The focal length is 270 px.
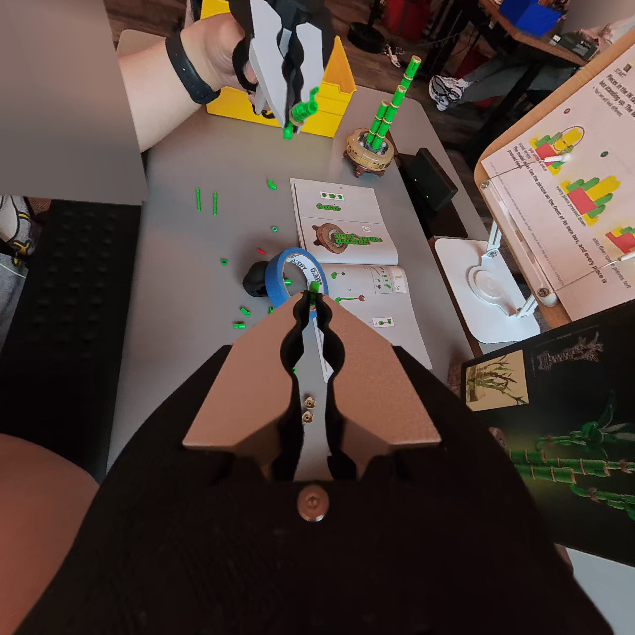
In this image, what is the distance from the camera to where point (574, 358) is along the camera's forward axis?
25.2cm

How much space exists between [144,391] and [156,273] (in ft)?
0.51

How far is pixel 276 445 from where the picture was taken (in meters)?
0.07

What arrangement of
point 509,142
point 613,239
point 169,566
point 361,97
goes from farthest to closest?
point 361,97, point 509,142, point 613,239, point 169,566

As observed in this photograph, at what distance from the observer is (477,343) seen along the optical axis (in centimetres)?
45.2

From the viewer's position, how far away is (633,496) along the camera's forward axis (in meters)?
0.19

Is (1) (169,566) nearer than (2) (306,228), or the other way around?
(1) (169,566)

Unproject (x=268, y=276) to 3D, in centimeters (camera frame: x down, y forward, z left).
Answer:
(-5.2, 33.6, 6.2)

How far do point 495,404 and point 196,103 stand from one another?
0.50 m

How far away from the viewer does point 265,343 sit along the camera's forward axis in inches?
3.82

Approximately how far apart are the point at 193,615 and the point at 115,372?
32.0cm

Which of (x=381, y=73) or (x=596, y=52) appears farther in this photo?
(x=381, y=73)

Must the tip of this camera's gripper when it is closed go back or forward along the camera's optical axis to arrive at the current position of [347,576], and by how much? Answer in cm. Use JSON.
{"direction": "back", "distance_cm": 11.2}

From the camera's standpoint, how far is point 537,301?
34.7 centimetres

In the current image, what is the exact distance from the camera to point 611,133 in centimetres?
31.4

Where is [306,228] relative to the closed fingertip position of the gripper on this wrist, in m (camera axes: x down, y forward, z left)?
(-0.140, 0.306, 0.017)

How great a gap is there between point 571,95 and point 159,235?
0.59 m

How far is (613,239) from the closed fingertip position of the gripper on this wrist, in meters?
0.37

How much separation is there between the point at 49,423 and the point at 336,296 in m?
0.35

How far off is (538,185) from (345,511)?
1.582ft

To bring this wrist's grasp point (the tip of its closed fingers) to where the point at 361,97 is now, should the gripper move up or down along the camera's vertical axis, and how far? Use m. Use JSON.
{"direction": "up", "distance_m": 0.579}

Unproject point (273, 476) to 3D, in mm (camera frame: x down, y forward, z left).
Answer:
(174, 292, 48)

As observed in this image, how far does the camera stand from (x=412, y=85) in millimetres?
2535

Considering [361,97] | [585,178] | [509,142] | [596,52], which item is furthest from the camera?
[596,52]

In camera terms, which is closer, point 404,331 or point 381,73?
point 404,331

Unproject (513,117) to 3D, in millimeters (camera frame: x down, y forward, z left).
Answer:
(-1683, 2243, -1652)

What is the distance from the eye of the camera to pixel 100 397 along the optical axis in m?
0.27
